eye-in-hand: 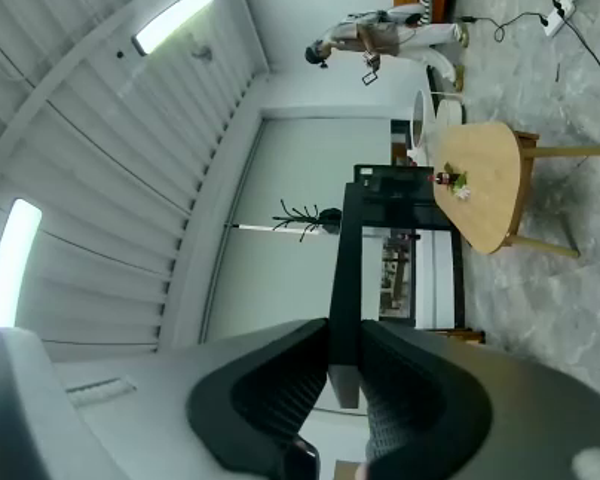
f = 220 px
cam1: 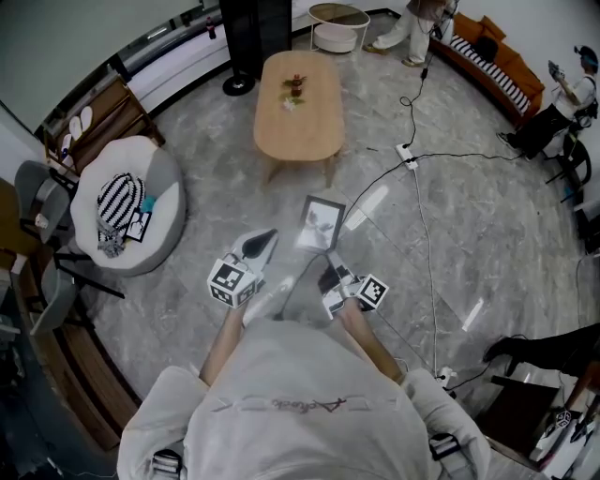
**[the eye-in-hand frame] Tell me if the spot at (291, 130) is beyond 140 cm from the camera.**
Yes.

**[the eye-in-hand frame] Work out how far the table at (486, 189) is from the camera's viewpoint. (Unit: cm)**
65 cm.

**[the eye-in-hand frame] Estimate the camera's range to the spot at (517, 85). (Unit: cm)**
75 cm.

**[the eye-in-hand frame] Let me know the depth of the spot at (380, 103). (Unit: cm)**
251 cm.

